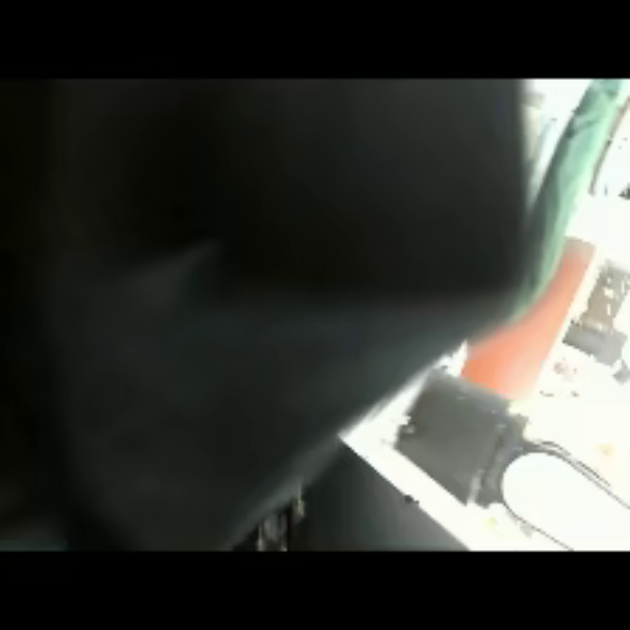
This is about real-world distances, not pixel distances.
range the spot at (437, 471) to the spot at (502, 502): 2 inches
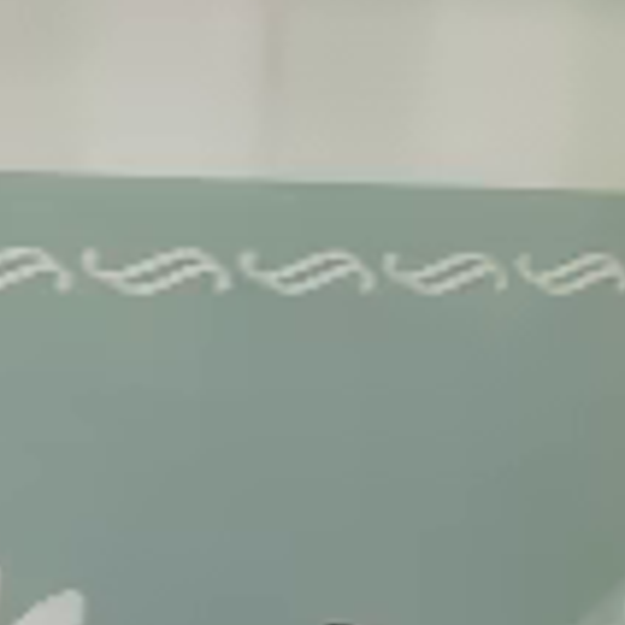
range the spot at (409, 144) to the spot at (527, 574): 4 inches
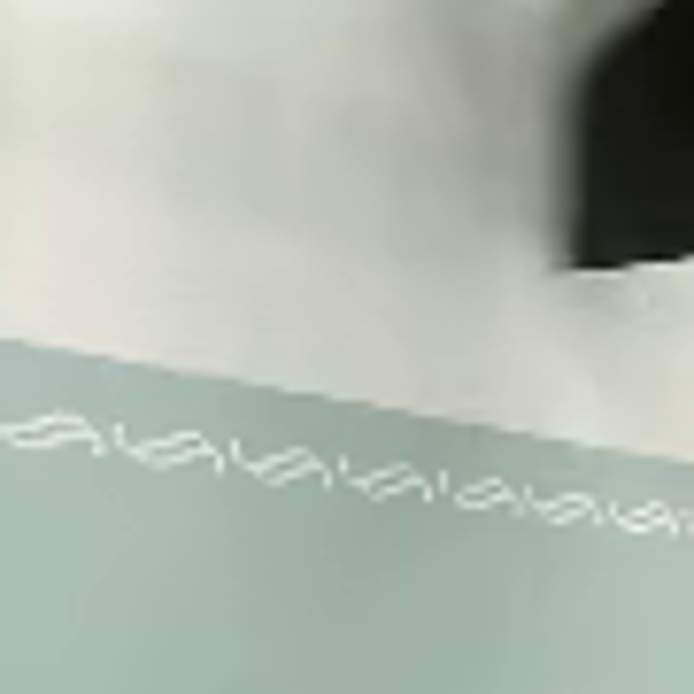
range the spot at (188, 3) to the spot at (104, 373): 4 inches
